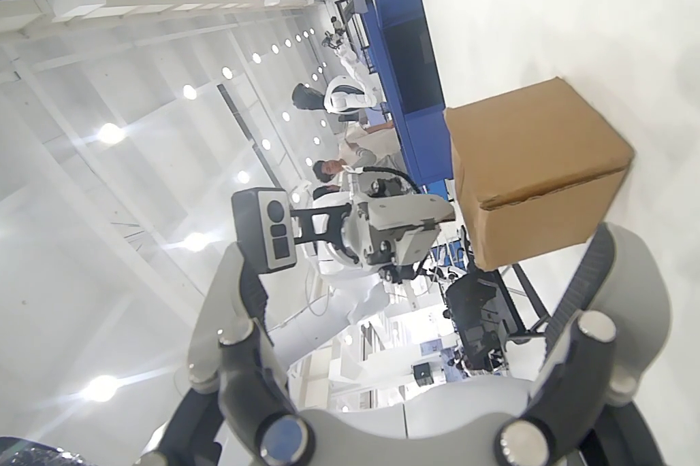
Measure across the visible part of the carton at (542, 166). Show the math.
True size: about 10.4 cm
Endpoints: (519, 89), (566, 247)
Apparent size = sqrt((566 - 519)^2 + (247 - 89)^2) = 165 px
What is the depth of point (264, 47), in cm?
646.9
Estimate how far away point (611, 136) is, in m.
0.17
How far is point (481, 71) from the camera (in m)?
0.37
